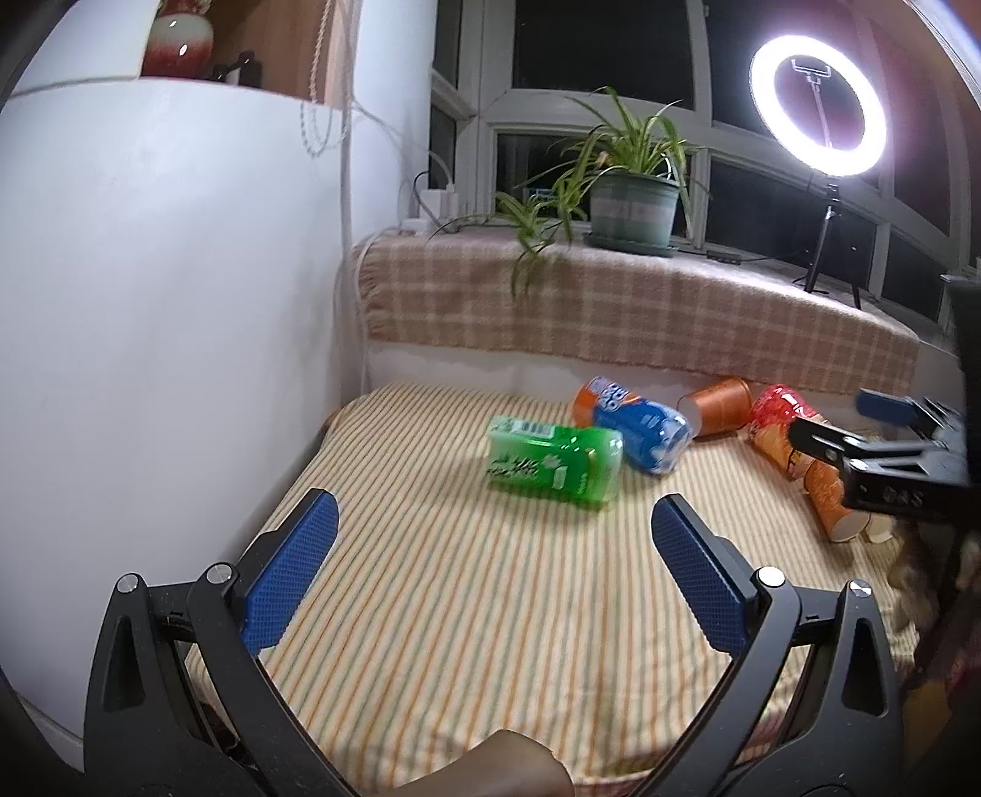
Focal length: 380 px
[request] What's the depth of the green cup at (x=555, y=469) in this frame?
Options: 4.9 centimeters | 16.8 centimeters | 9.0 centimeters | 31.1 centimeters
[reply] 31.1 centimeters
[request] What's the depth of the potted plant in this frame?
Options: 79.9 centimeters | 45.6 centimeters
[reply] 45.6 centimeters
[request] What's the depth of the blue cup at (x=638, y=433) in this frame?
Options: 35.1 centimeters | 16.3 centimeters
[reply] 35.1 centimeters
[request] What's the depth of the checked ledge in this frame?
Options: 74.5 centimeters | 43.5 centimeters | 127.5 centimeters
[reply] 43.5 centimeters
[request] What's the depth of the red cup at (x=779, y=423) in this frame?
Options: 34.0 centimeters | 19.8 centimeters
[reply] 34.0 centimeters
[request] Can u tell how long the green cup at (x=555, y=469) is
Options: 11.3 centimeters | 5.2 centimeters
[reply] 11.3 centimeters
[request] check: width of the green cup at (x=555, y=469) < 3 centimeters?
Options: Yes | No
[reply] No
